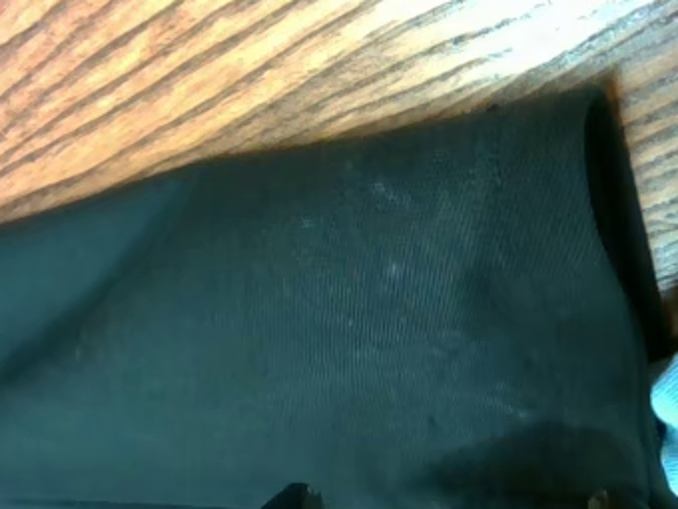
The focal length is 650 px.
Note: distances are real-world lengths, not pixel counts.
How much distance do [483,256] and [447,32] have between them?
4.7cm

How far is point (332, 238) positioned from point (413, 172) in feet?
0.092

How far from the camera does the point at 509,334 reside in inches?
5.81

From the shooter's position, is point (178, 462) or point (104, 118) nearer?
point (104, 118)

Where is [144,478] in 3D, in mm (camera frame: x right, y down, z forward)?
(-68, 80, 244)

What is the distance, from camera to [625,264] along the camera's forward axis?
0.421ft

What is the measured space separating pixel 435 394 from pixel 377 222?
4.9 centimetres

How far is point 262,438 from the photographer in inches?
7.94

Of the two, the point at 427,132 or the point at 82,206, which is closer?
the point at 427,132

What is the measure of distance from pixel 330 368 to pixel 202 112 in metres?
0.072

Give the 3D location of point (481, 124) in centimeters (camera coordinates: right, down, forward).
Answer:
(2.9, -2.7, 13.1)

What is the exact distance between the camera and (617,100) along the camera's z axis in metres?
0.118

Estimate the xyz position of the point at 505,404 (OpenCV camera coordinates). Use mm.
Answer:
(42, 38, 158)

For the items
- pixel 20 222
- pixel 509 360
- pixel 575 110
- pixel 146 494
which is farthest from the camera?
pixel 146 494

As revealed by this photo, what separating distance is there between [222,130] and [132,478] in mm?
145

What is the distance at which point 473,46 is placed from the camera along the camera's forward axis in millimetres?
128

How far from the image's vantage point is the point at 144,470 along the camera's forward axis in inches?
9.47

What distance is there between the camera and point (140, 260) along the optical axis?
196mm

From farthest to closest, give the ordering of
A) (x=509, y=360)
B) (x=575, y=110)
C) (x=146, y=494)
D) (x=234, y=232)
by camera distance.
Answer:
(x=146, y=494), (x=234, y=232), (x=509, y=360), (x=575, y=110)

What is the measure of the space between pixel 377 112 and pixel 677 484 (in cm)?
10.2

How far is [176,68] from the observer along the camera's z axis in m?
0.167

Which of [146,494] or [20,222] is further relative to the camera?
[146,494]

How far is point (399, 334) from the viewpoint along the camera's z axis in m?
0.161
